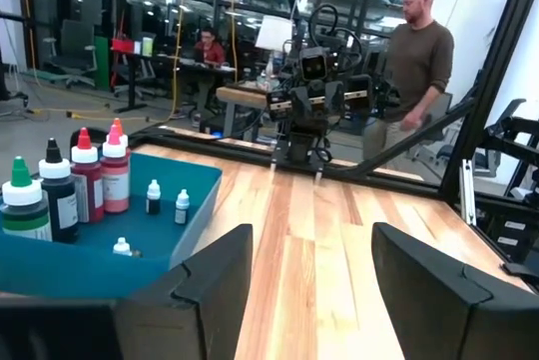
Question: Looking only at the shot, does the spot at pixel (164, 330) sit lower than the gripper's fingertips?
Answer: Yes.

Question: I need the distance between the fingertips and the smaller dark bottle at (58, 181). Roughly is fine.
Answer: I'd put it at 346 mm.

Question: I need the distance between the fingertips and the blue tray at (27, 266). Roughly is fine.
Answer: I'd put it at 296 mm.

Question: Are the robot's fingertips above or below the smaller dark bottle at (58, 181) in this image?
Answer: In the image, the robot's fingertips are below the smaller dark bottle at (58, 181).

